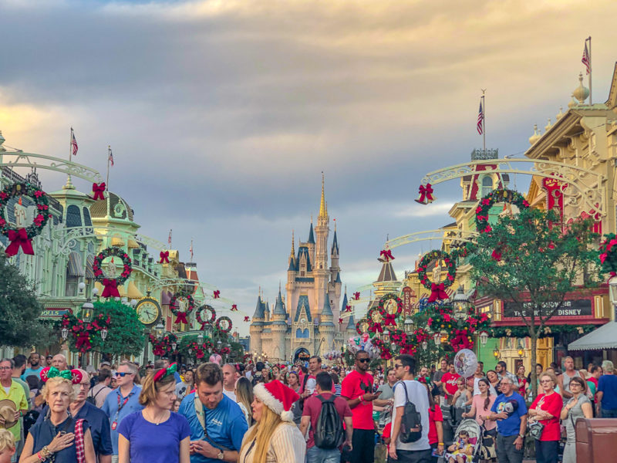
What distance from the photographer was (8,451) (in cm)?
639

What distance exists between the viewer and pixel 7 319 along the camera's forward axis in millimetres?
30250

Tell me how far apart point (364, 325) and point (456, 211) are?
11.4 meters

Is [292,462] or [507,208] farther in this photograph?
[507,208]

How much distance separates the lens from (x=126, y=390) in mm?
9992

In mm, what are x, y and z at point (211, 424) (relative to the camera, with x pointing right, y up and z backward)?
(-747, -1491, -7453)

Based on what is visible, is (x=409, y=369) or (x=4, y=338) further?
(x=4, y=338)

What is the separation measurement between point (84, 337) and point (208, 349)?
28006 millimetres

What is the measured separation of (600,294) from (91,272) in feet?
130

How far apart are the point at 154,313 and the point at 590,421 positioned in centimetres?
4809

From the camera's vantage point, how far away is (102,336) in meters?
32.6

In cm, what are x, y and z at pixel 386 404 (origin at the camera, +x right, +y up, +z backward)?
(95, -212, -1184)

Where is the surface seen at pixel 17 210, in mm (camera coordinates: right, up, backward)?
(-10900, 794, -36156)

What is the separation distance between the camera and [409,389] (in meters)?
10.0

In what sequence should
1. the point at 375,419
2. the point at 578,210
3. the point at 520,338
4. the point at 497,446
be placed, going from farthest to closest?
the point at 520,338 > the point at 578,210 > the point at 375,419 > the point at 497,446

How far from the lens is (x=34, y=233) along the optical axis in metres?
25.2

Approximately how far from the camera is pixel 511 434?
12102mm

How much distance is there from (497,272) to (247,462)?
21.9 meters

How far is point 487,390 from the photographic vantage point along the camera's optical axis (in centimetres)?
1374

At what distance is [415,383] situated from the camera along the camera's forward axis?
10117 millimetres

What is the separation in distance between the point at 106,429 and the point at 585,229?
2308 cm

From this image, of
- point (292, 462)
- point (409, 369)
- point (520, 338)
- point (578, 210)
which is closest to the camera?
point (292, 462)

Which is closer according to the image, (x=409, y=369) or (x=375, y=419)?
(x=409, y=369)
